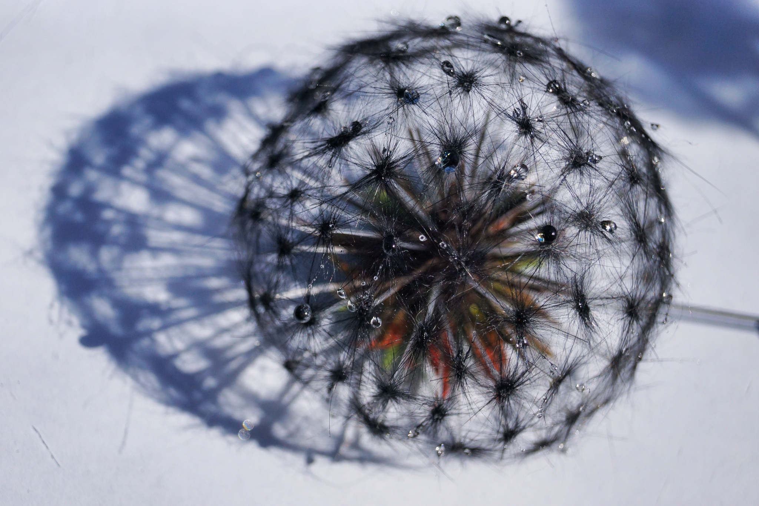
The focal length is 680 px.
The Euclidean distance from the spot at (130,310) to the dandelion sphere at (485,222) measures 4.6 cm.
The depth of the dandelion sphere is 6.2 cm.
Compared with the spot at (408,158), the spot at (732,277) is farther from the lens by 2.7 cm.
The z-distance from the camera to the spot at (130,310) is 8.3 cm.
In this image, the depth of the spot at (183,413) is roughly 8.0 cm.
